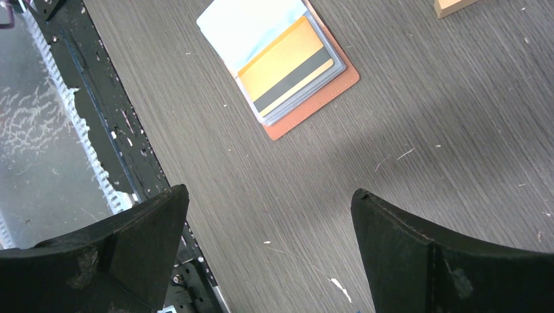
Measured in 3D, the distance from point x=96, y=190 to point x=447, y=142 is 18.2 inches.
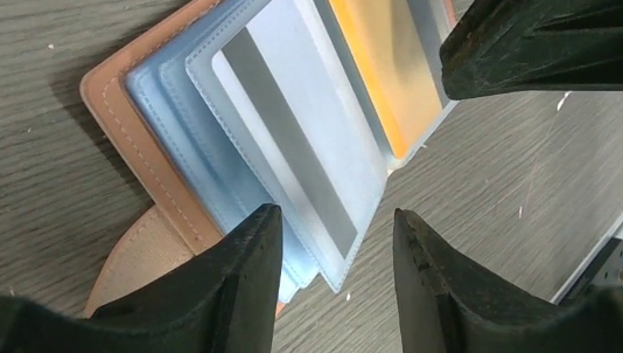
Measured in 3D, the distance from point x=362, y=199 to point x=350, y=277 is 1.6 inches.
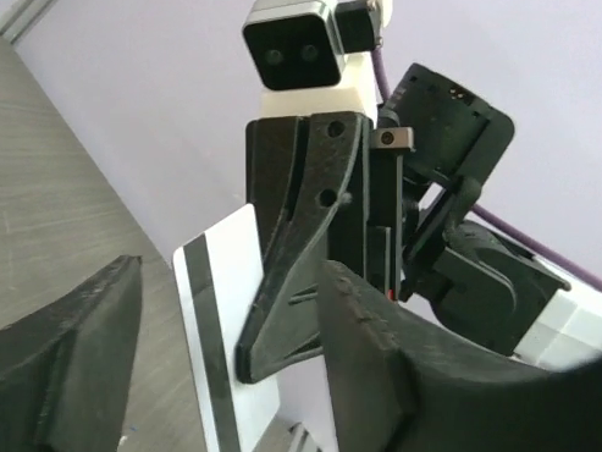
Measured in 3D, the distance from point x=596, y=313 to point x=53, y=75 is 28.9 inches.
